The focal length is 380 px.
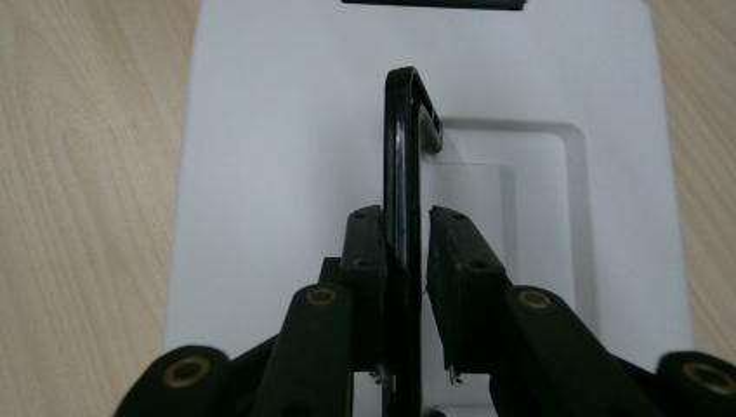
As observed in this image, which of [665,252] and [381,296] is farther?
[665,252]

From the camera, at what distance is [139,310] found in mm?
146

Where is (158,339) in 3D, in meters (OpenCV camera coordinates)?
(-0.081, 0.051, 0.145)

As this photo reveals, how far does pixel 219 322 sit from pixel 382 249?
0.234 feet

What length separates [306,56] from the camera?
13.5 centimetres

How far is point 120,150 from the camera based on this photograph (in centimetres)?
15.5

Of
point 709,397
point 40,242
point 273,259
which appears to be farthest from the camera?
point 40,242

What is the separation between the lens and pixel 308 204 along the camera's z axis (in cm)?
12.7

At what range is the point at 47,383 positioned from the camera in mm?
141

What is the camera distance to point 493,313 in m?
0.072

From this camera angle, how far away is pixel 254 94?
0.132m

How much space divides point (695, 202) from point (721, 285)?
0.120 ft

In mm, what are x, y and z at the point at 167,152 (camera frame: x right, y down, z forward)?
(-83, -23, 156)

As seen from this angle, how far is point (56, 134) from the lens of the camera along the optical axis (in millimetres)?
155

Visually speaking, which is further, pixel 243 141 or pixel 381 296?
pixel 243 141

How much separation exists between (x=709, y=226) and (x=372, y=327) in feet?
0.573

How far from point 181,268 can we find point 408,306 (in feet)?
0.270

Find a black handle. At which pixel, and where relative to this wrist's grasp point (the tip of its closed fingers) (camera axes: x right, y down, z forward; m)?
(403, 174), offset (-0.001, -0.013, -0.034)
